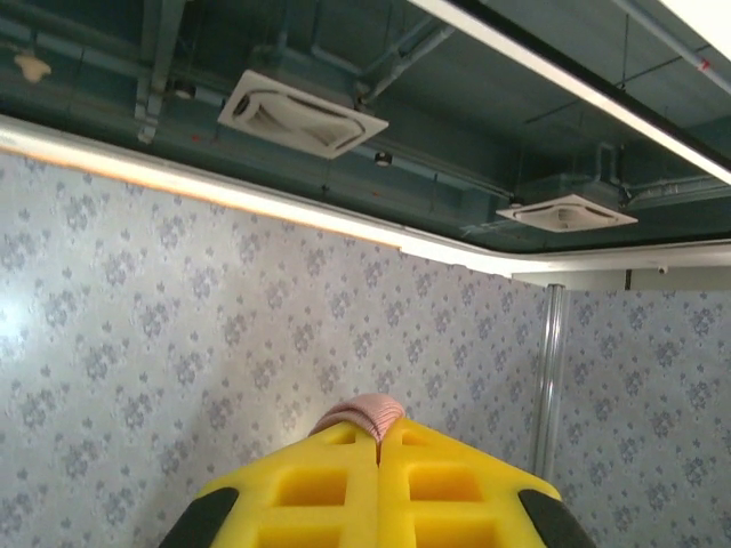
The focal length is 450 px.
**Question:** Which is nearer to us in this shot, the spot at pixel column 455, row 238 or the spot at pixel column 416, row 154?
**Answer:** The spot at pixel column 416, row 154

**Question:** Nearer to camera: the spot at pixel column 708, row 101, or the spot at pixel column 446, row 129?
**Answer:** The spot at pixel column 708, row 101

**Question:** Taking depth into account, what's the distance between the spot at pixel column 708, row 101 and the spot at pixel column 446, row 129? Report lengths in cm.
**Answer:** Roughly 185 cm

